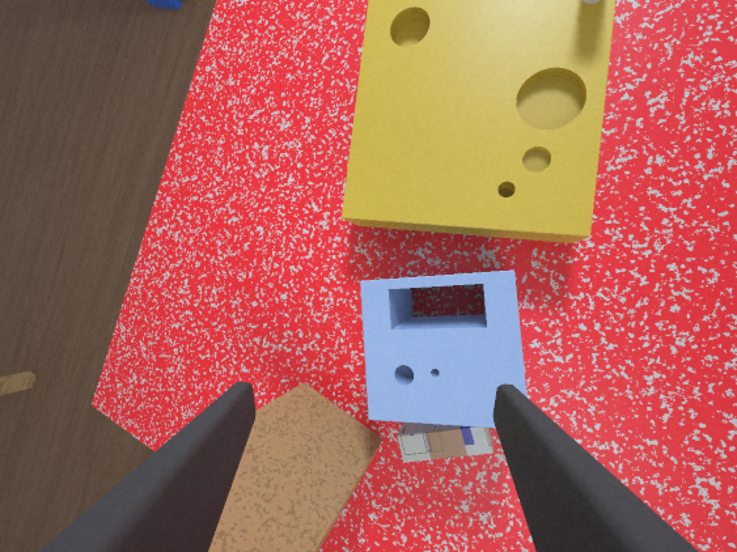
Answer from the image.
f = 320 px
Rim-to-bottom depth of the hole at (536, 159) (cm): 0.5
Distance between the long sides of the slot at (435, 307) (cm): 2.4
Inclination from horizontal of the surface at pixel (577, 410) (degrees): 0
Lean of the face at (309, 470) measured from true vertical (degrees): 0
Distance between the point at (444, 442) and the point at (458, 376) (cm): 7.0
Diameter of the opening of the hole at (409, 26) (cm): 3.0
